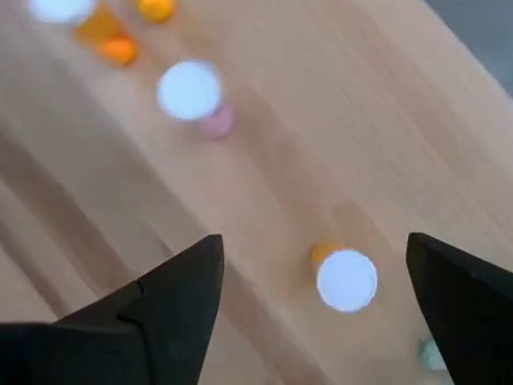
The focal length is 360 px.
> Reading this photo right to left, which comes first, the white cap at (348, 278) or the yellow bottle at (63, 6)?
The white cap
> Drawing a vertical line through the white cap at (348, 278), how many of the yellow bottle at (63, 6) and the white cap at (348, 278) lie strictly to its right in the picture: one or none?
None
